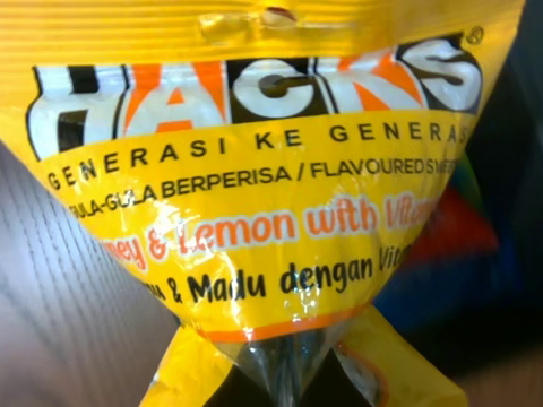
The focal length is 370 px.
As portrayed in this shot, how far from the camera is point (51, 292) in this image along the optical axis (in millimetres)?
259

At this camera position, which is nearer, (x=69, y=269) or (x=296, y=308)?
(x=296, y=308)

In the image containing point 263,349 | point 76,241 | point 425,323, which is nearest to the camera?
point 263,349

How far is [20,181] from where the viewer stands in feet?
0.841

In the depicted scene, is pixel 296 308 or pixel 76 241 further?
pixel 76 241

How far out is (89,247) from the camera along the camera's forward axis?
0.838 ft

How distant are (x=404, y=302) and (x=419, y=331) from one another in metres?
0.022

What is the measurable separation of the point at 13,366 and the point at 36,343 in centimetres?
2.5

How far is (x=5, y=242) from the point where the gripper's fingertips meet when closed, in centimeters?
25.0

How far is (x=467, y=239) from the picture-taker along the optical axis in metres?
0.191

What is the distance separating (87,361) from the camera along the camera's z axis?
26.0 cm

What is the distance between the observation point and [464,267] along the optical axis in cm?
19.6

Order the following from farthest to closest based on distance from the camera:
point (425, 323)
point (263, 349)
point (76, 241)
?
1. point (76, 241)
2. point (425, 323)
3. point (263, 349)

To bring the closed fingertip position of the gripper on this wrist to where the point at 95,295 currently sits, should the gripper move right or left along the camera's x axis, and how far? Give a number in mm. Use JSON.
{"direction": "left", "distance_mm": 124}

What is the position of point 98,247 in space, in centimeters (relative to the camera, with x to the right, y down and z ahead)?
(-11.9, 3.0, 25.5)

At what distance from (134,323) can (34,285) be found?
0.248 ft

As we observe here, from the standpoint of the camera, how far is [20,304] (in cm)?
26.1

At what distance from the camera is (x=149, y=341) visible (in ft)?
0.840

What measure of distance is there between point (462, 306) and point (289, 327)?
0.173 metres

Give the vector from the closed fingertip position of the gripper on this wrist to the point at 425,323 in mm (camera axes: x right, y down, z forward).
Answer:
(85, 34, 110)

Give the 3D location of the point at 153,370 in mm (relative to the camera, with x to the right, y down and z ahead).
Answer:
(-82, 116, 257)

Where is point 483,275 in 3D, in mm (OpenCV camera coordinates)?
(117, 40, 199)

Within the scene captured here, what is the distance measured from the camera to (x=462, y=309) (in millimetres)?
203

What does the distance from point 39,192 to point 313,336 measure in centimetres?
25.4

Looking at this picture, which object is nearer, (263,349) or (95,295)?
(263,349)

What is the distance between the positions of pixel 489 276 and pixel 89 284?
254 millimetres

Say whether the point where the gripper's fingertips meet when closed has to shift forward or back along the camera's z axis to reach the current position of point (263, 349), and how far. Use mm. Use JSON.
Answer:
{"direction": "back", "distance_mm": 28}
